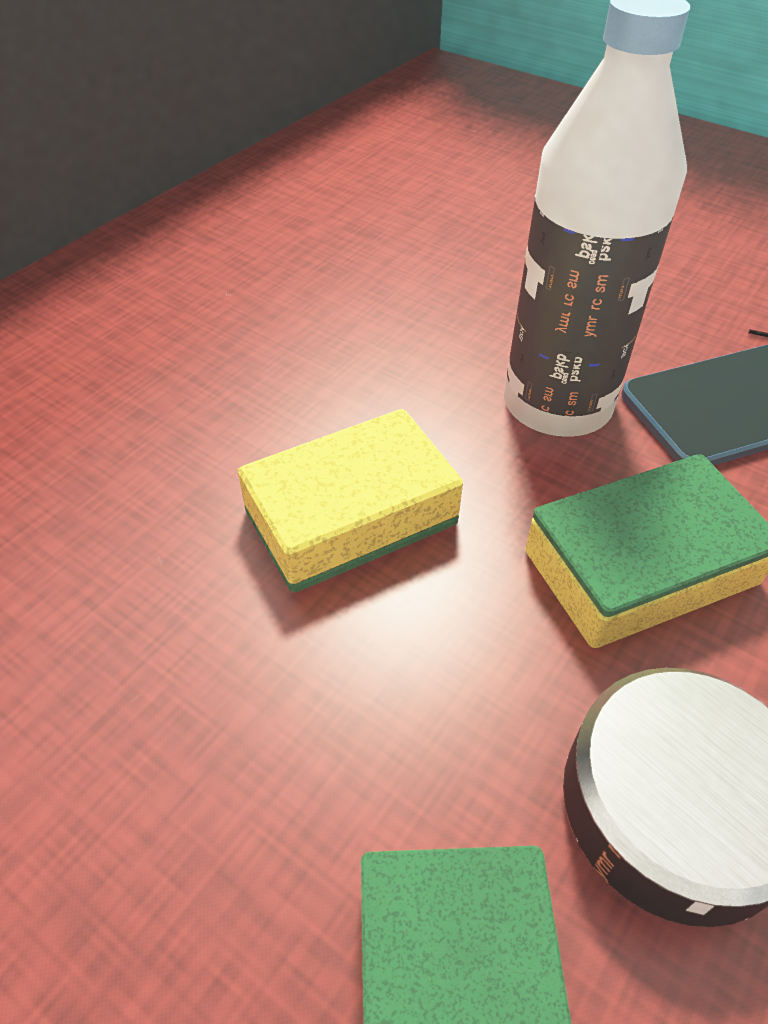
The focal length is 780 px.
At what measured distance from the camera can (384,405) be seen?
1.468 feet

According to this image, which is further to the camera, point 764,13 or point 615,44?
point 764,13

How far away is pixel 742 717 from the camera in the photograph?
28.6 centimetres

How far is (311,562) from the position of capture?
35.1 centimetres

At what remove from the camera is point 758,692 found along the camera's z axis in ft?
1.086

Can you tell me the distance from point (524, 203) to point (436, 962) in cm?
52.6

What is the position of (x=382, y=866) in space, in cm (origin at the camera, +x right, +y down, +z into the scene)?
(0.0, 11.6, 25.6)

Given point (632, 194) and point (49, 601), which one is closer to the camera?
point (632, 194)

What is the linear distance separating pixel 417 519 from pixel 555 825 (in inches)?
5.69

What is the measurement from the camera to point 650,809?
10.38 inches

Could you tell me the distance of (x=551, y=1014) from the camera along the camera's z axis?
0.753ft

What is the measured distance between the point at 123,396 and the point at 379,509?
0.618ft

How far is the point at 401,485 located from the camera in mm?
364

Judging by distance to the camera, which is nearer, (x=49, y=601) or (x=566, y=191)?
(x=566, y=191)

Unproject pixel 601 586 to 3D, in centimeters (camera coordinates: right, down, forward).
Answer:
(9.1, 3.1, 32.8)

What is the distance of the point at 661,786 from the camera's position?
269 millimetres

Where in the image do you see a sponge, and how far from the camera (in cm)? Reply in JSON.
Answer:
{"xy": [349, 498], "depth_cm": 35.8}

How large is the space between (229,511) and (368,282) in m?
0.215
